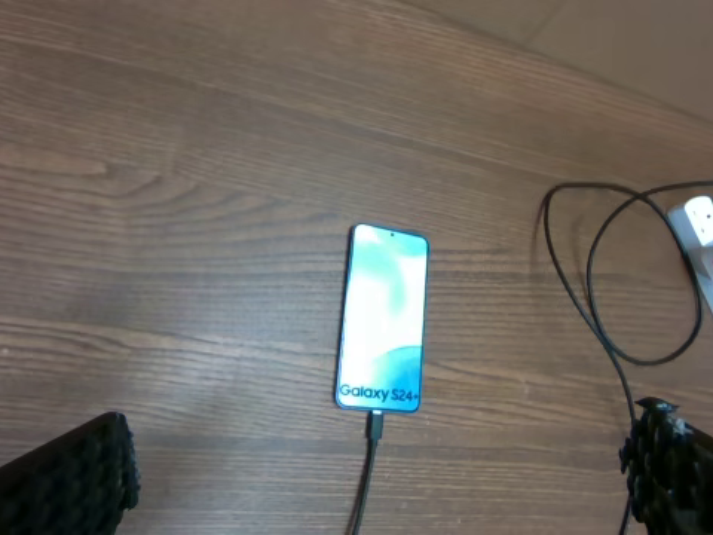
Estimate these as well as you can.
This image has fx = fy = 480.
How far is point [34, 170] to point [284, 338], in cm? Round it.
22 cm
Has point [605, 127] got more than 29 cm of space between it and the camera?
yes
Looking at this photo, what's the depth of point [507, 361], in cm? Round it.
46 cm
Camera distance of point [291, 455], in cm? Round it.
37 cm
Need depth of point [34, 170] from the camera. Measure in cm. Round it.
35 cm
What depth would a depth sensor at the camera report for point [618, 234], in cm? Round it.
56 cm
